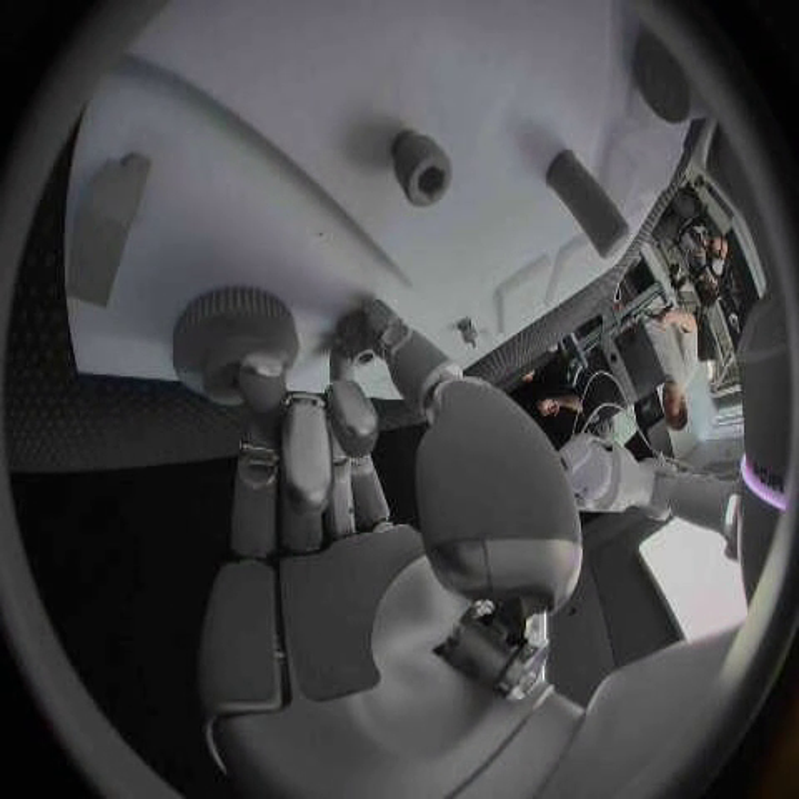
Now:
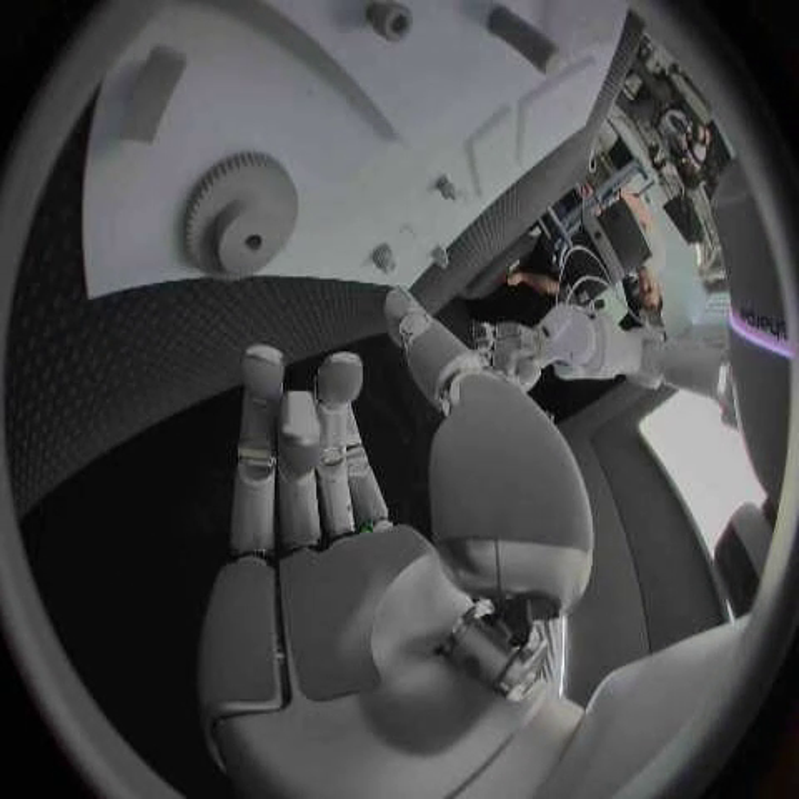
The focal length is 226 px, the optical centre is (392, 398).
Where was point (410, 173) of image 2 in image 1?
[430, 316]
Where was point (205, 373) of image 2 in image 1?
[197, 443]
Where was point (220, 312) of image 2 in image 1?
[217, 405]
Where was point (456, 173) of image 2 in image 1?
[481, 316]
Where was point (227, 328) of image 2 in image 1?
[223, 417]
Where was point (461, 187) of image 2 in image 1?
[484, 327]
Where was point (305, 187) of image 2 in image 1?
[312, 323]
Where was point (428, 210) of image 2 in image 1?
[446, 345]
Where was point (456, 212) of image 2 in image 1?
[476, 346]
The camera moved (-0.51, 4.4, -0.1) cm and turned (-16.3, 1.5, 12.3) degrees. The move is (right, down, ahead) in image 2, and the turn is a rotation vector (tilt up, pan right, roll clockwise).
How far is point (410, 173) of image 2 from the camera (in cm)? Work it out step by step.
Same point in image 1: (430, 316)
Lens distortion: too large to triangulate
Depth by eye ~ 14.2 cm
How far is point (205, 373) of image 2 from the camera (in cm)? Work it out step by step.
Same point in image 1: (197, 443)
Lens distortion: too large to triangulate
Depth by eye ~ 16.5 cm
